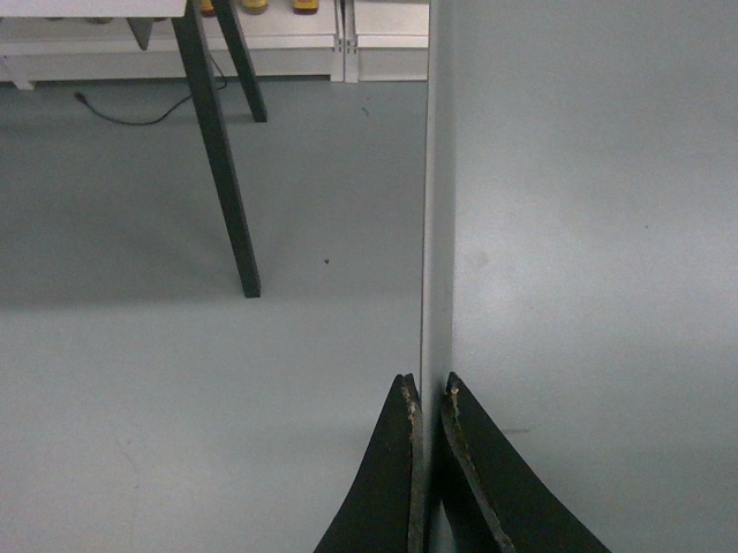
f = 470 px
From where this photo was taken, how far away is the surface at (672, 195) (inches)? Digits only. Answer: 4.7
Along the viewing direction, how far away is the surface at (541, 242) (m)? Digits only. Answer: 0.116
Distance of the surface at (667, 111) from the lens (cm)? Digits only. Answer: 12.9
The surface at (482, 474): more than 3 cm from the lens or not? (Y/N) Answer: Y
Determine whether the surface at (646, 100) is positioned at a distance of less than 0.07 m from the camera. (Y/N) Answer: N
